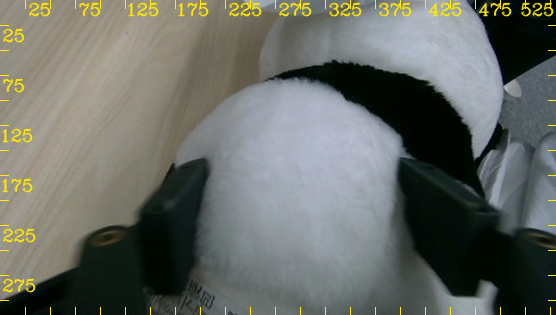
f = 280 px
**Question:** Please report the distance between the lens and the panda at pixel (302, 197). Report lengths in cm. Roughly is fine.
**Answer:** 8

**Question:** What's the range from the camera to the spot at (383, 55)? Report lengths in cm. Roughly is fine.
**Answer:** 11

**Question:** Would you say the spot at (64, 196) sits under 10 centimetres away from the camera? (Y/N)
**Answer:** N

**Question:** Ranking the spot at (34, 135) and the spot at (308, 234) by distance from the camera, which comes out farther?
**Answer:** spot at (34, 135)

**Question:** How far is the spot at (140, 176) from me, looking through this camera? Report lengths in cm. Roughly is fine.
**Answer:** 18

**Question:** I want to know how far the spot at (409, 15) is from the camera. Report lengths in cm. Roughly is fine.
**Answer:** 12

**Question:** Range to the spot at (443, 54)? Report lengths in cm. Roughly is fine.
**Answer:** 11

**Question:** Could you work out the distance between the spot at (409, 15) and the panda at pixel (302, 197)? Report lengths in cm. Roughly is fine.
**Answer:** 10

